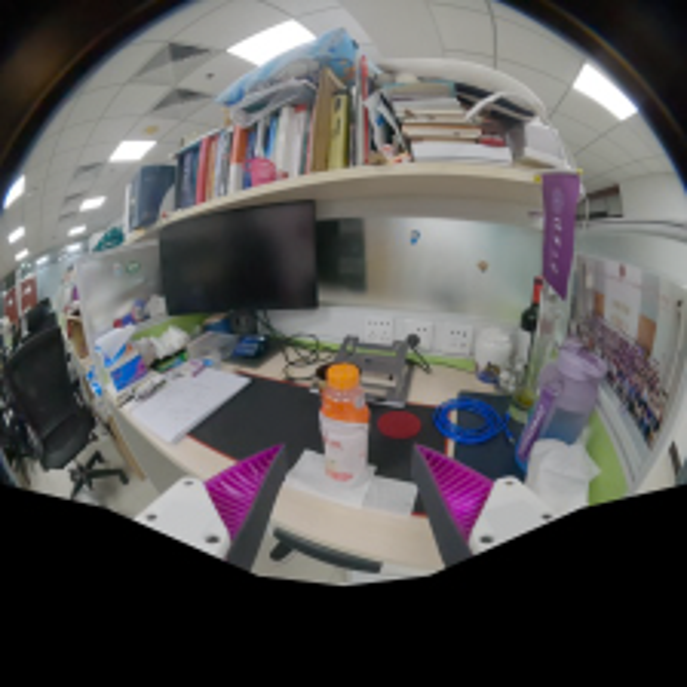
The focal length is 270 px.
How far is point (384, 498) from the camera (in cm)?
34.8
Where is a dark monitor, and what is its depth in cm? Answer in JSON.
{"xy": [253, 259], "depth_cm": 73.3}
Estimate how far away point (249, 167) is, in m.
0.565
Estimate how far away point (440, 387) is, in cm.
63.3
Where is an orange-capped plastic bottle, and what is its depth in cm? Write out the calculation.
Pixel: (345, 418)
Edges: (320, 421), (366, 424)
Apparent span = √((366 − 320)² + (424 − 421)²) = 46 px
Actual span ≈ 5.9 cm
Distance = focal length × actual span ÷ apparent span = 270 × 5.9 ÷ 46 = 34.6 cm
